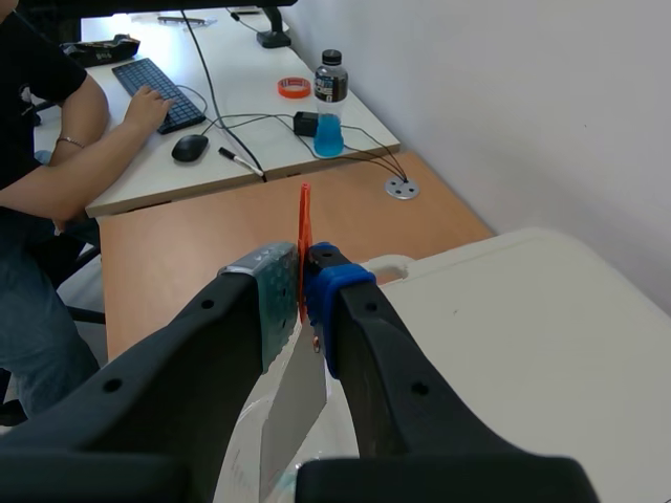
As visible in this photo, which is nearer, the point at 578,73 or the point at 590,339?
the point at 590,339

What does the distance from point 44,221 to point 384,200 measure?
85.9cm

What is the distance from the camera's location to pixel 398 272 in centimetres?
44.5

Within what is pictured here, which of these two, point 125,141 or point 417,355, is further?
point 125,141

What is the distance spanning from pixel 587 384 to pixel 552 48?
479 mm

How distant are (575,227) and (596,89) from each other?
8.07 inches

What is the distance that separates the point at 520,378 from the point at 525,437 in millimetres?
51

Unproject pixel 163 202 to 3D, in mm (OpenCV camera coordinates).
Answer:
(-365, -95, 836)

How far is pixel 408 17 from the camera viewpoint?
86.6cm

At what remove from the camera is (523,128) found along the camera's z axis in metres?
0.67

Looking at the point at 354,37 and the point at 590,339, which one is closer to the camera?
the point at 590,339

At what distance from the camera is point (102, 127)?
93.3cm

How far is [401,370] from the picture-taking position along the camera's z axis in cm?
6.9

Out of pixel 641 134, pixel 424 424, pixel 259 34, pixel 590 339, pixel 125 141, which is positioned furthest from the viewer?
pixel 259 34

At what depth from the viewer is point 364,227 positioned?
0.80 m

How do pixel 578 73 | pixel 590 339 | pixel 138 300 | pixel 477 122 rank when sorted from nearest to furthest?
1. pixel 590 339
2. pixel 578 73
3. pixel 138 300
4. pixel 477 122

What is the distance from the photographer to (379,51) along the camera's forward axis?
100.9 centimetres

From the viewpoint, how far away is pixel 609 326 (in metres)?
0.40

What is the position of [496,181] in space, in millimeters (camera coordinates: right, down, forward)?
(289, -126, 766)

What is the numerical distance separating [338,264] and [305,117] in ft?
3.00

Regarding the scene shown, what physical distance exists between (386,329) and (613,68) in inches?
23.81

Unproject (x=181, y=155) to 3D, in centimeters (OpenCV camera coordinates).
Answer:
(-34.7, -20.4, 88.9)

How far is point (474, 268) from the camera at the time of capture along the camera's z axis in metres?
0.44
